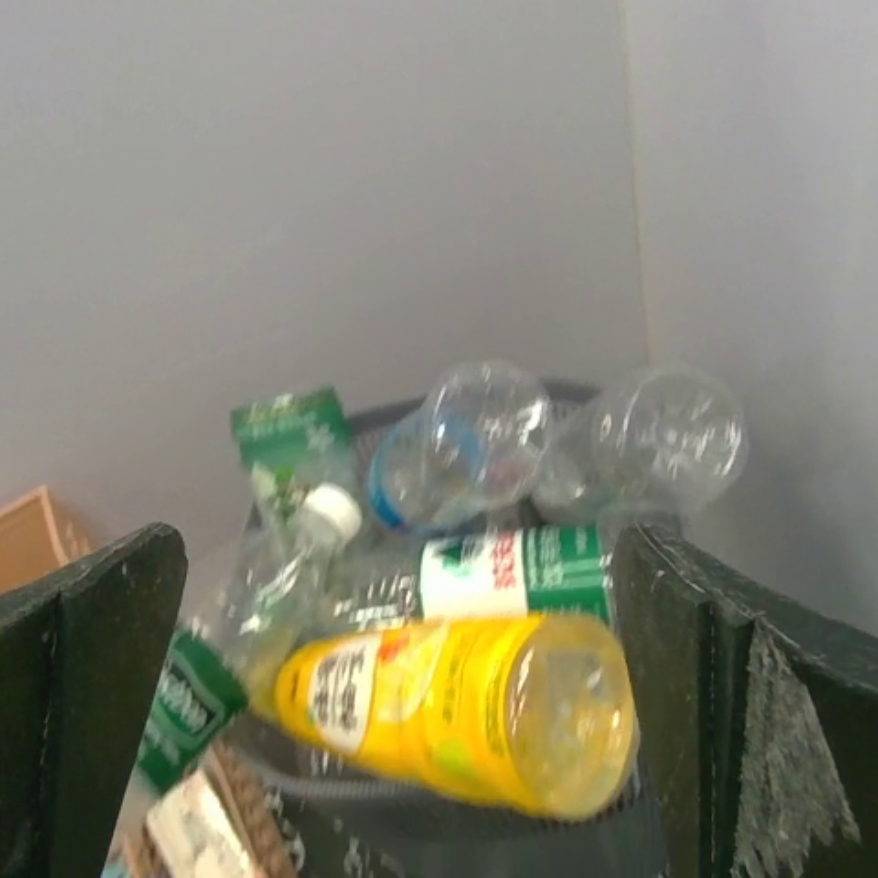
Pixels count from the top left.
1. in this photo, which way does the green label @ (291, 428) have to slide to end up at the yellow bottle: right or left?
right
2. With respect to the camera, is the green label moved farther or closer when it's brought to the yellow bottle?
closer
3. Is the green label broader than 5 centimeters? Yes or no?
yes
